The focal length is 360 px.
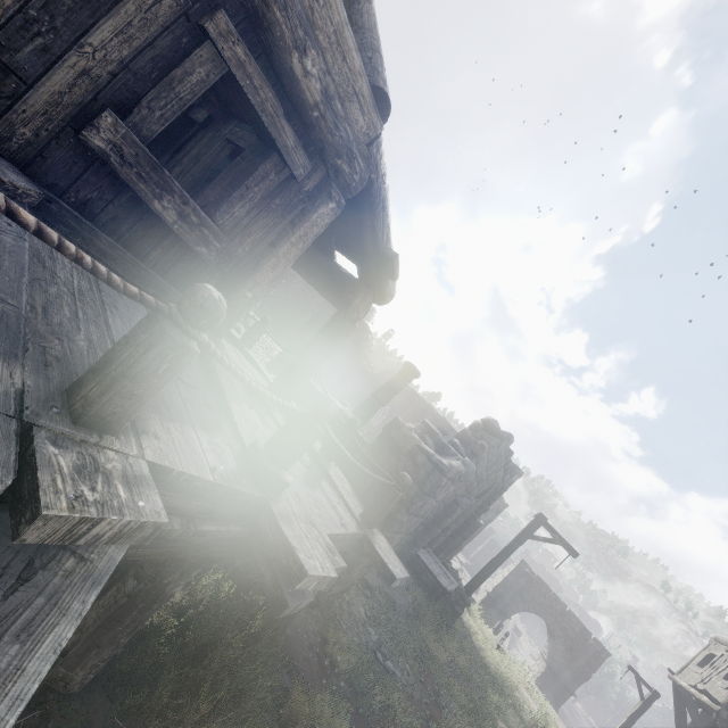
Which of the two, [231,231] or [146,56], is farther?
[231,231]

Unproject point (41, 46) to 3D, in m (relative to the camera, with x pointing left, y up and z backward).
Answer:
(2.03, 2.00, -2.29)

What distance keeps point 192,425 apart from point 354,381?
3917cm

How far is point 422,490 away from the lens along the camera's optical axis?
6.11m

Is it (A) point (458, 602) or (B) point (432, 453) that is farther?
(A) point (458, 602)

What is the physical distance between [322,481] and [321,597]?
2656mm

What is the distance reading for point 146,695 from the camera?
2.95m

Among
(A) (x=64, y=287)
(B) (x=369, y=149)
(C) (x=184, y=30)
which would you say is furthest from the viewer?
(B) (x=369, y=149)

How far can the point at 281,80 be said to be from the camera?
322cm

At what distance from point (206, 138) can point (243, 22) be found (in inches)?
116

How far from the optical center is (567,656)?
26.0 m

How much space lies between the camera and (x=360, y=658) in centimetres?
592

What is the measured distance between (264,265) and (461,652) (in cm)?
1281

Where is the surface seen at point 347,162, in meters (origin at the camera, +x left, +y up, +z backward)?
(0.18, 2.19, -3.94)

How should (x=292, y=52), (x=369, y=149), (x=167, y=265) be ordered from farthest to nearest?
(x=369, y=149) → (x=167, y=265) → (x=292, y=52)

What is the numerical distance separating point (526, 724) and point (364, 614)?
280 inches

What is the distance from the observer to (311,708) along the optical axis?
409 centimetres

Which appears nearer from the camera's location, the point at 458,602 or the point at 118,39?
the point at 118,39

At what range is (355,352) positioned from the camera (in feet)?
104

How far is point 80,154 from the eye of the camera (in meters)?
2.68

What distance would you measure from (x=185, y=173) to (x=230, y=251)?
91.2 inches

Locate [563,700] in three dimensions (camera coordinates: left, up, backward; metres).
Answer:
(-13.85, -23.32, -25.25)

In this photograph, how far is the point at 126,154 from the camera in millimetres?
2754
